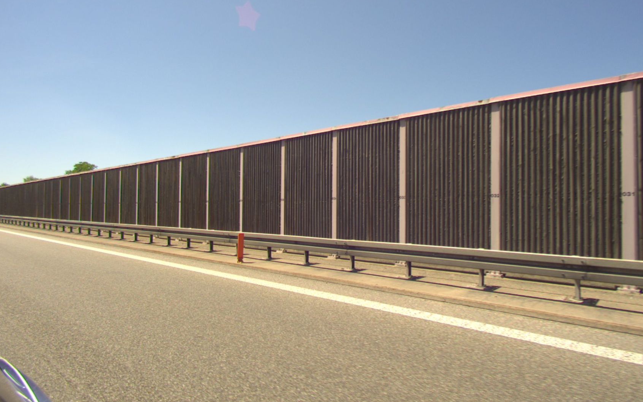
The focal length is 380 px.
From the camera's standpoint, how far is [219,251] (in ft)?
38.3

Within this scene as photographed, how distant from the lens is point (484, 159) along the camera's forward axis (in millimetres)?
7254

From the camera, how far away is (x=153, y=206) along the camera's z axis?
54.3 ft

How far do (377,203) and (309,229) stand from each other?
2.25 metres

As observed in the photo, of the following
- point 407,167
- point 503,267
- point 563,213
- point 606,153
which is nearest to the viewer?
point 503,267

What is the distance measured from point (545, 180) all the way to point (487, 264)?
2112 millimetres

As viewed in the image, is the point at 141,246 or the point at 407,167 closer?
the point at 407,167

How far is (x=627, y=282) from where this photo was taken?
4621 millimetres

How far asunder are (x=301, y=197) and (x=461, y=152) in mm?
4594

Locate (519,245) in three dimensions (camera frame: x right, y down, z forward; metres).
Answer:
(3.61, 0.79, 6.84)

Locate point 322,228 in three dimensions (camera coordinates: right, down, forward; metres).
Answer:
(0.03, 0.72, 10.03)

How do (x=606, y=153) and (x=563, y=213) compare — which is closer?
(x=606, y=153)

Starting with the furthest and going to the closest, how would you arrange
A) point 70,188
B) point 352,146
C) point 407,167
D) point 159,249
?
point 70,188, point 159,249, point 352,146, point 407,167

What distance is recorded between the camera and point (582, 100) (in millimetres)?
6213

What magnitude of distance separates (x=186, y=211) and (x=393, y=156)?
30.4ft

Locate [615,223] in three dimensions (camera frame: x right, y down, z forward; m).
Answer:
(4.68, 0.34, 5.93)

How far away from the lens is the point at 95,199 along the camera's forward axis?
21.3 m

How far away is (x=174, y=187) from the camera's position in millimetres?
15298

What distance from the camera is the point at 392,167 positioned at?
8672 mm

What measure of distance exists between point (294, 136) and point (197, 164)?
531 centimetres

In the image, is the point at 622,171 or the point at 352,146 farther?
the point at 352,146

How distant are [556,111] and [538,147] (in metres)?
0.66

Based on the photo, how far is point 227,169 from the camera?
12861 millimetres
